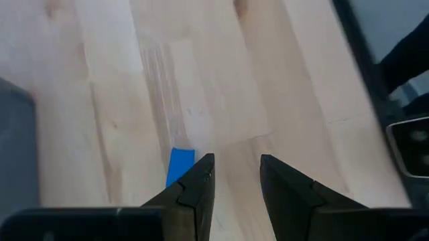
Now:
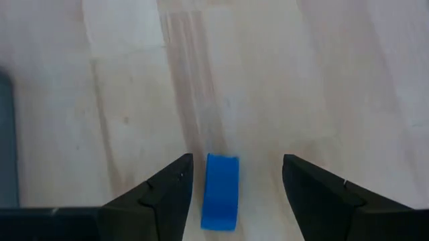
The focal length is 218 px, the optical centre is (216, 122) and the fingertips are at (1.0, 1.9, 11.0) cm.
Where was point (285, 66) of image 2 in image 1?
[233, 84]
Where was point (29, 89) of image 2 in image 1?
[45, 106]
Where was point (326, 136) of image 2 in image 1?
[264, 133]
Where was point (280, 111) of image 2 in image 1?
[229, 115]
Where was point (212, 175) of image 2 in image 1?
[174, 163]
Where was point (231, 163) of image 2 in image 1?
[190, 154]
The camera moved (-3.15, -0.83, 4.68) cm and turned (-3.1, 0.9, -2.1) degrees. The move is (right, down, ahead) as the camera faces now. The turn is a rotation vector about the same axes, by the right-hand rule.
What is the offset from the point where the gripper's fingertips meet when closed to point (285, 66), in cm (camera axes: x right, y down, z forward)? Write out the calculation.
Same point in image 1: (233, 84)
Lens distortion: small
Without the rotation = (233, 84) rotated by (3.1, -0.9, 2.1) degrees = (231, 72)
Disparity in x = 231 - 285 = -54 px
Pixels from centre = 231 - 216 = 15 px
Depth = (focal length * move right - pixels from centre * move ahead) / disparity = (218 * (-3.15) - 15 * 4.68) / (-54) = (-686.7 - 70.2) / (-54) = -756.9 / (-54) = 14.0 cm
Right of the camera = (x - centre x) * depth / focal length = (285 - 216) * 14.0 / 218 = 4.4 cm
Down from the camera = (y - centre y) * depth / focal length = (66 - 122) * 14.0 / 218 = -3.6 cm
Offset = (right, down, depth) - fingertips = (4.4, -3.6, 14.0) - (1.0, 1.9, 11.0) = (3.4, -5.5, 3.0) cm
Between the fingers? no
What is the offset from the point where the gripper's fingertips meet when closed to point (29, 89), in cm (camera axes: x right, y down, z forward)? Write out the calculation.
Same point in image 1: (45, 106)
Lens distortion: small
Without the rotation = (45, 106) rotated by (3.1, -0.9, 2.1) degrees = (39, 87)
Disparity in x = 39 - 29 = 10 px
Pixels from centre = 39 - 216 = -177 px
Depth = (focal length * move right - pixels from centre * move ahead) / disparity = (218 * (-3.15) - (-177) * 4.68) / 10 = (-686.7 - (-828.36)) / 10 = 141.66 / 10 = 14.2 cm
Right of the camera: about -12.4 cm
Down from the camera: about -2.2 cm
Offset = (right, down, depth) - fingertips = (-12.4, -2.2, 14.2) - (1.0, 1.9, 11.0) = (-13.4, -4.1, 3.2) cm
Between the fingers? no
